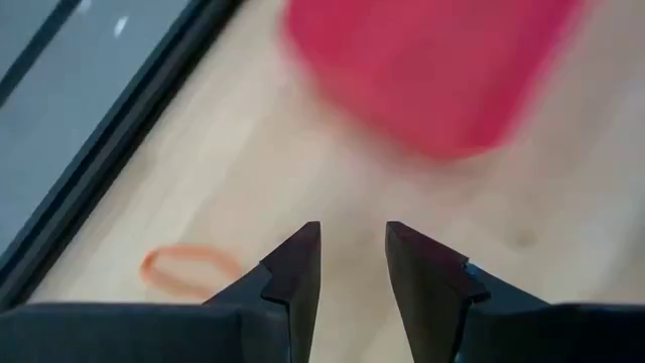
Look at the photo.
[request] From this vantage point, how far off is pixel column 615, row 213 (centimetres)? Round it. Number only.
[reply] 20
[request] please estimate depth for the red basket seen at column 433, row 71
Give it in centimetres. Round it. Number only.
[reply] 22
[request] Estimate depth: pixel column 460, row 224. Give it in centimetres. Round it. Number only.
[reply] 20
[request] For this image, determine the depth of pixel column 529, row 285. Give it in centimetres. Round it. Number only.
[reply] 20
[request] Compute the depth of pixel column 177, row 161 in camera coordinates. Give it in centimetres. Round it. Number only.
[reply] 22
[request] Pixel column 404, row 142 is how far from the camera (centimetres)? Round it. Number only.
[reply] 21
